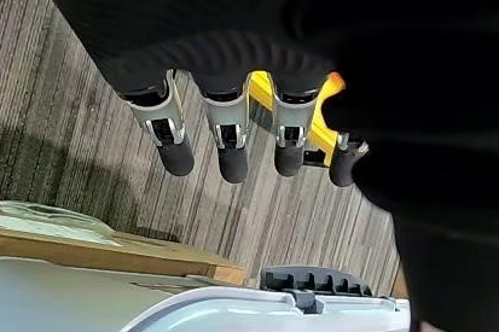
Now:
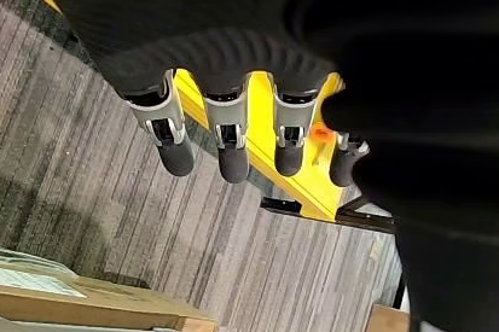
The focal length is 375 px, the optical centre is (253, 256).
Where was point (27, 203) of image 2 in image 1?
[59, 161]
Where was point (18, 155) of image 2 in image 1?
[46, 113]
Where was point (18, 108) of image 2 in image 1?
[41, 65]
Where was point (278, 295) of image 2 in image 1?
[305, 247]
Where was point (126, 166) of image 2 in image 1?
hidden
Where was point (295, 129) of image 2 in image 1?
on the gripper
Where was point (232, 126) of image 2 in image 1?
on the gripper
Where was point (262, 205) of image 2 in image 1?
hidden
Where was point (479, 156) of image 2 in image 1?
on the gripper
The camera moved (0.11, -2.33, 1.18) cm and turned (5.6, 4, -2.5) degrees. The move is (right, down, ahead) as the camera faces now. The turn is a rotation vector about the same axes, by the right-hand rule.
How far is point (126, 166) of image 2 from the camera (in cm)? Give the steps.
Same point in image 1: hidden, so can't triangulate
Estimated depth ≈ 62.5 cm
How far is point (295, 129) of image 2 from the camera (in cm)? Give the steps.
Same point in image 1: it moves with the camera, so can't triangulate
Estimated depth ≈ 17.0 cm
